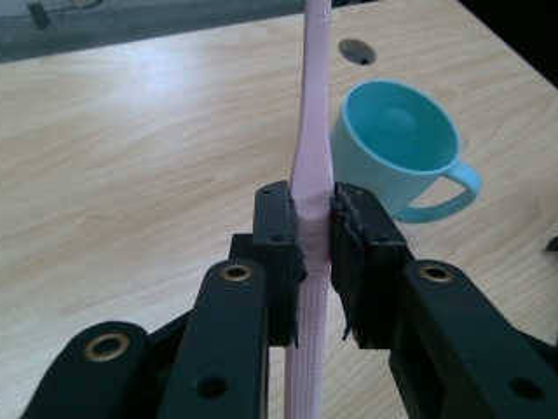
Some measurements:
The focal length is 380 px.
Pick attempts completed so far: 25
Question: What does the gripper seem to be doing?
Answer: Holding a toothbrush

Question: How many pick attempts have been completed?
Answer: 25 attempts

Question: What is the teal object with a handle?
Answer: It is a mug.

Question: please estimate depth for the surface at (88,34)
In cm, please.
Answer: About 132.5 cm

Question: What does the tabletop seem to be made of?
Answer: It looks like wood or a wood-look laminate.

